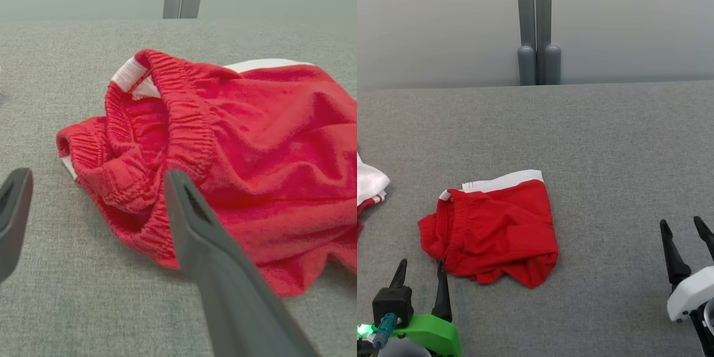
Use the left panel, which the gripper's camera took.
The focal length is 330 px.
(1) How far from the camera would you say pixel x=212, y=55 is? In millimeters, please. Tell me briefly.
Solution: Approximately 306 mm.
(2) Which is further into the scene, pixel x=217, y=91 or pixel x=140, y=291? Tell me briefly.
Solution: Looks like pixel x=217, y=91.
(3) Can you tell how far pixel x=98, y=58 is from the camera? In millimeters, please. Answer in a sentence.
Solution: It's 285 mm away.
